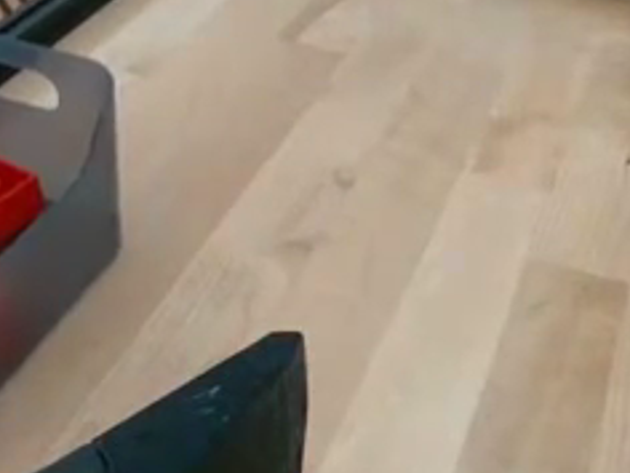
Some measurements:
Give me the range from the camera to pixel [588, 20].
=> Somewhere near 0.550 m.
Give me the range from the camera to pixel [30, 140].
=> Somewhere near 0.399 m.
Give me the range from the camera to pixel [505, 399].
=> Somewhere near 0.336 m.
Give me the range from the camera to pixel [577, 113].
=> Somewhere near 0.474 m.
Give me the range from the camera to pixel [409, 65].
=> Somewhere near 0.509 m.
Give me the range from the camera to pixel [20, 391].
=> Somewhere near 0.347 m.
